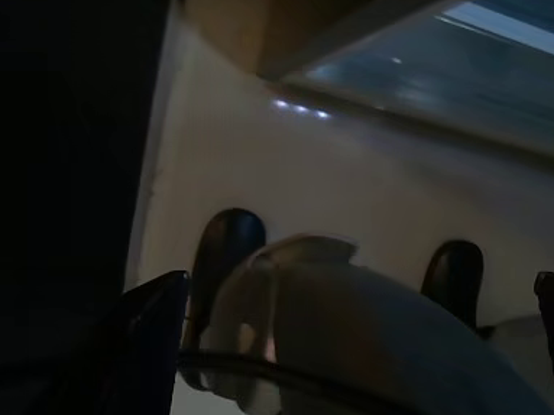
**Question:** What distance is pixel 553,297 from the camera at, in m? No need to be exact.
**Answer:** Approx. 0.10 m

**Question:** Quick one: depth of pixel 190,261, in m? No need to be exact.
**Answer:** Approx. 0.65 m

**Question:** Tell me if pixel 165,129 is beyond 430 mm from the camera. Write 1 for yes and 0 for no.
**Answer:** 1

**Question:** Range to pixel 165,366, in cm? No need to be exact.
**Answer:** Approx. 10 cm

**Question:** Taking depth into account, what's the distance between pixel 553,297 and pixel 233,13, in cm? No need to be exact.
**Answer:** Approx. 59 cm

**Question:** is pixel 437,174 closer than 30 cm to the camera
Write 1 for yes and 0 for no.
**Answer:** 0

